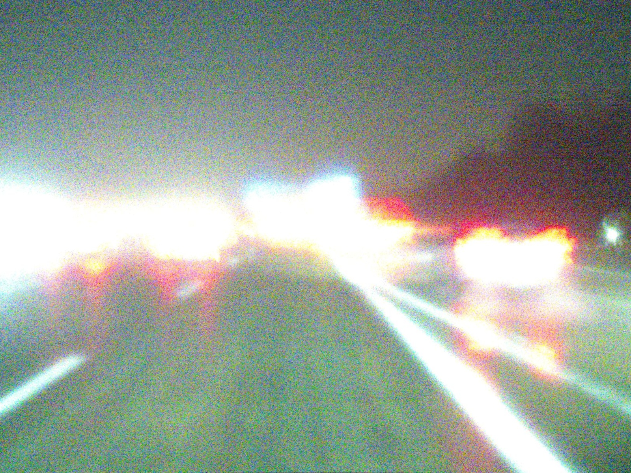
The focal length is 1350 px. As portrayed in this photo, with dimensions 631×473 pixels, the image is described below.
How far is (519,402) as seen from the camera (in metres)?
10.2

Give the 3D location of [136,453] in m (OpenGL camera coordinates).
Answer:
(-1.11, -1.34, -8.39)

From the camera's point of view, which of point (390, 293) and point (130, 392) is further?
point (390, 293)

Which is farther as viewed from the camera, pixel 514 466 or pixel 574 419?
pixel 574 419

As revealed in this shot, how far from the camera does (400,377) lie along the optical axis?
12.6 m

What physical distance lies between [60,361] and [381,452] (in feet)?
18.0

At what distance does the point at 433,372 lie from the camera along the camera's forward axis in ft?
42.6

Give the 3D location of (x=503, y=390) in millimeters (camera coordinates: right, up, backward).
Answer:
(1528, -1245, -10976)

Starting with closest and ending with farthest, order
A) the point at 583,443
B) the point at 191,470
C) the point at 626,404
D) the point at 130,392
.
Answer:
the point at 191,470 → the point at 583,443 → the point at 626,404 → the point at 130,392

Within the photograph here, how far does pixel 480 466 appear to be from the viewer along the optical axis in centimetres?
807

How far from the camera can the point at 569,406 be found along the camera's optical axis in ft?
34.4

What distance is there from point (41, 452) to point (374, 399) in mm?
3287

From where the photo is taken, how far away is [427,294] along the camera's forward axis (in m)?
25.4

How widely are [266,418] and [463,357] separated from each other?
4214 millimetres

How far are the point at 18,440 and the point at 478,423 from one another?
325cm

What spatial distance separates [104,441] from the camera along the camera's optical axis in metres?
8.84

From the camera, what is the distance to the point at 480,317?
770 inches

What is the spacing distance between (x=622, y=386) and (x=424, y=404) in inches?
82.0

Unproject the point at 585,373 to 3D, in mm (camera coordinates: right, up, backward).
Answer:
(2557, -1294, -12808)

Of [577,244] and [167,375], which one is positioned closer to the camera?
[167,375]

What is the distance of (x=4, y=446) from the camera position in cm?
881

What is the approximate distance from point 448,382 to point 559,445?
3716mm

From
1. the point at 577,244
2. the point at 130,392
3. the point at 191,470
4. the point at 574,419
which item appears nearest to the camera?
the point at 191,470
